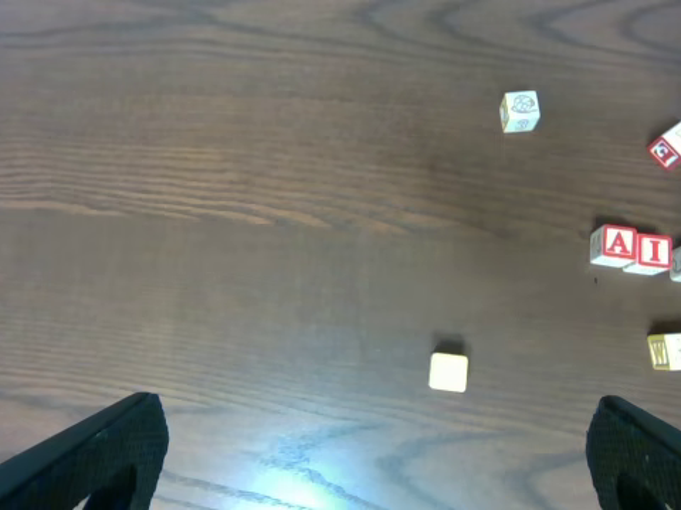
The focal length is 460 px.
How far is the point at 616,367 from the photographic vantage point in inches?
15.63

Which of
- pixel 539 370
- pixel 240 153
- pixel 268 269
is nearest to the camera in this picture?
pixel 539 370

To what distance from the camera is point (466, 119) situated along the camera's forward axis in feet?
1.547

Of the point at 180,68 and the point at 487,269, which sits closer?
the point at 487,269

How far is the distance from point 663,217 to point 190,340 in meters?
0.472

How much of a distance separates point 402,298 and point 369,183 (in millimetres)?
122

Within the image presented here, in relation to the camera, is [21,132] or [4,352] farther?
[21,132]

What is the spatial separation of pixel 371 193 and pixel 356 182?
1.9 centimetres

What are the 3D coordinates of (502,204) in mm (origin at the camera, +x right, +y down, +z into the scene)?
(161, -50, 445)

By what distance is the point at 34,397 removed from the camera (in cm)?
46.4

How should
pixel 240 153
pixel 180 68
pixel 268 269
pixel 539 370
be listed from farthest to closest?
1. pixel 180 68
2. pixel 240 153
3. pixel 268 269
4. pixel 539 370

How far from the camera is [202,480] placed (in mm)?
424

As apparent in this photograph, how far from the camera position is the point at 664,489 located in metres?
0.068

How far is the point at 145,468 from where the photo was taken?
9.1cm

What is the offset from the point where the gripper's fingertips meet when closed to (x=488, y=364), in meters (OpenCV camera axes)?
(0.130, 0.067, 0.318)

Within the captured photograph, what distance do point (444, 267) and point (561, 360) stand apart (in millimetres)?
135

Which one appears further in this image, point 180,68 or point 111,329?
point 180,68

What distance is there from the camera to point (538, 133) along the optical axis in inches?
18.01

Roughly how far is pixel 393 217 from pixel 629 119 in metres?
0.262

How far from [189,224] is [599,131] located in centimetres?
43.0

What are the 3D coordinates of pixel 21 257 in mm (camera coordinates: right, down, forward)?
(-332, 2, 502)

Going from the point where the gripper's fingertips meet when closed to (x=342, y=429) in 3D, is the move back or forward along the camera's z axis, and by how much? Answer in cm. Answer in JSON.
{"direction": "forward", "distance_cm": 32.3}

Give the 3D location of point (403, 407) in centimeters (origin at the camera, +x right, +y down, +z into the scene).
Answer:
(5.8, 13.8, 41.5)

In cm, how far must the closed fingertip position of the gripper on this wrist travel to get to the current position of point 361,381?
34.1

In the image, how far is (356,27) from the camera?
51.5cm

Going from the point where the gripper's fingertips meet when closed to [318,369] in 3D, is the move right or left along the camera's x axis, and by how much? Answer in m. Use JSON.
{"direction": "left", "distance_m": 0.025}

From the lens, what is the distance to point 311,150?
48.6cm
